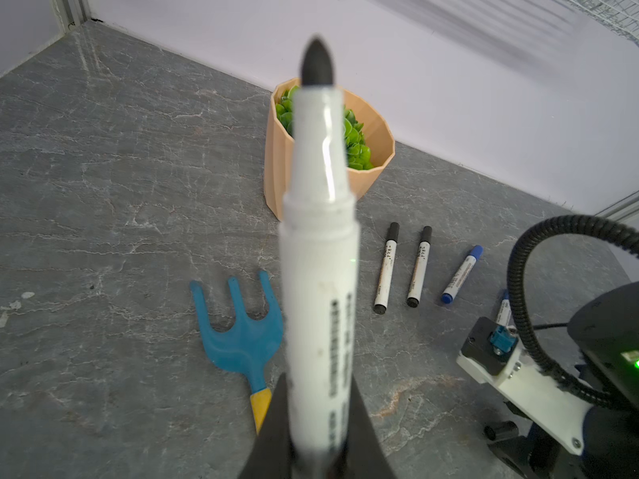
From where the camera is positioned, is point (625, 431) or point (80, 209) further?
point (80, 209)

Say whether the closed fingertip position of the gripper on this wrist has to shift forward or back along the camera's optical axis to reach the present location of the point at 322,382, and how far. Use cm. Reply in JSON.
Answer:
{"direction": "back", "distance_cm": 4.1}

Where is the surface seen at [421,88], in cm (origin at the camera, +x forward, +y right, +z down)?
(50.2, 18.6, -26.0)

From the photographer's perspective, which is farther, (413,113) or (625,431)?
(413,113)

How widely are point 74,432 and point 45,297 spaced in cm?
10.4

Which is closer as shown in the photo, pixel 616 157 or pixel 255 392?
pixel 255 392

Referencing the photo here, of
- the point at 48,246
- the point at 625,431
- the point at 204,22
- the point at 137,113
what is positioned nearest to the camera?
the point at 625,431

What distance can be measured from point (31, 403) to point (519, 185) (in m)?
0.833

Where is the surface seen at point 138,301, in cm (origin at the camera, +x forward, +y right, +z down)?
(23.8, -16.4, 5.2)

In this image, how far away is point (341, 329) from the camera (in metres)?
0.050

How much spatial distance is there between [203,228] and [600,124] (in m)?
0.741

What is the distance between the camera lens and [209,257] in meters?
0.283

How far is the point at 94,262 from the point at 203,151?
18.0 centimetres

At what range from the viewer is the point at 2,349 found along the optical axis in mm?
191

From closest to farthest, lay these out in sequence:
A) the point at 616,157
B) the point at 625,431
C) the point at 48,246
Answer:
the point at 625,431 → the point at 48,246 → the point at 616,157

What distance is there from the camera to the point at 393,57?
468mm

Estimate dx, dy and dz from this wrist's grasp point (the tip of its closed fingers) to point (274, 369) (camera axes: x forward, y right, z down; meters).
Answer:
(0.156, -0.037, 0.064)

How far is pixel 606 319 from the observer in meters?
0.167

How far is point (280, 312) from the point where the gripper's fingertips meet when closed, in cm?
16.7

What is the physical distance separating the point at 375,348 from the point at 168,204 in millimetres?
275

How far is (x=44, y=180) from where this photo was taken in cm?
26.1

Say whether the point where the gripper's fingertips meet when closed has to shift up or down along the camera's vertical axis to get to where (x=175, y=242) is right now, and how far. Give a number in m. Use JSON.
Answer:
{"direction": "up", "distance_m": 0.047}

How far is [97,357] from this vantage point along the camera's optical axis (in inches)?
8.22

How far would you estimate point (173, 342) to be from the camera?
23.2 cm

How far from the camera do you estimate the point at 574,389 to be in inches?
8.28

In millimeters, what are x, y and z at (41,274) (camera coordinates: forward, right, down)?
(222, -239, 28)

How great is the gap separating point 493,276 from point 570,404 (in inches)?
9.61
